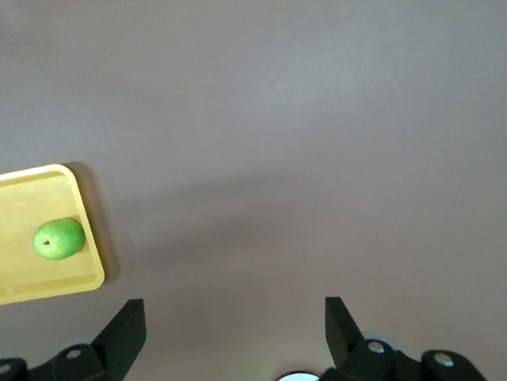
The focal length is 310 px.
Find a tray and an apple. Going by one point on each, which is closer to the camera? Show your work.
Tray: at (47, 290), depth ≈ 63.5 cm
Apple: at (59, 237), depth ≈ 56.5 cm
Depths: 56.5 < 63.5
Closer: apple
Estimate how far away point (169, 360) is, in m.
0.688
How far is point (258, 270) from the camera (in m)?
0.628
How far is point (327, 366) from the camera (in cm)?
66.8
